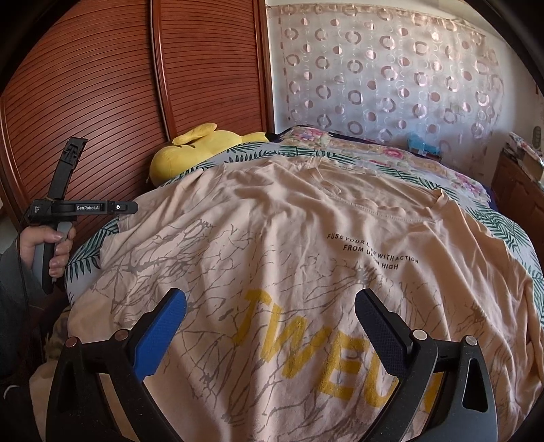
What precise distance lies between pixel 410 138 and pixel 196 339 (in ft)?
6.69

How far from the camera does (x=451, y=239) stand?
145 millimetres

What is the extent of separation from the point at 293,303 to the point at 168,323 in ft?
0.24

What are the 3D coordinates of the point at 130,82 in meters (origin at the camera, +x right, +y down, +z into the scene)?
(-0.530, -0.558, 0.504)

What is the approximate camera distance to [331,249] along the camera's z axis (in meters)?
0.15

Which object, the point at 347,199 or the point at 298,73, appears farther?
the point at 298,73

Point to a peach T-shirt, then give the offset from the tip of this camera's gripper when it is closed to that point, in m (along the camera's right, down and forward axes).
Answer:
[306,245], offset (0.024, -0.026, 0.029)

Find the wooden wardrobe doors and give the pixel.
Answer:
(102, 85)

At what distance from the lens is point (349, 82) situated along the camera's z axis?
149.1 cm

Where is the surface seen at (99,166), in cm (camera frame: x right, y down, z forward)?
(-62.1, -23.5, 54.3)

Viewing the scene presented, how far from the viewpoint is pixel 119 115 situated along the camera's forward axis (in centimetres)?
53.3

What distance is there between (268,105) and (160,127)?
2.620ft

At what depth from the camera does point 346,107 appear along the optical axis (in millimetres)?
1665

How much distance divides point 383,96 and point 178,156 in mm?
1777

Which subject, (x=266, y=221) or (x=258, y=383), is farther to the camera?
(x=266, y=221)

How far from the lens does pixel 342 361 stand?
0.09 metres

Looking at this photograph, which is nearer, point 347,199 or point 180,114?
point 347,199

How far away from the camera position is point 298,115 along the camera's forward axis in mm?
1984

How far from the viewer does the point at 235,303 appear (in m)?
0.12
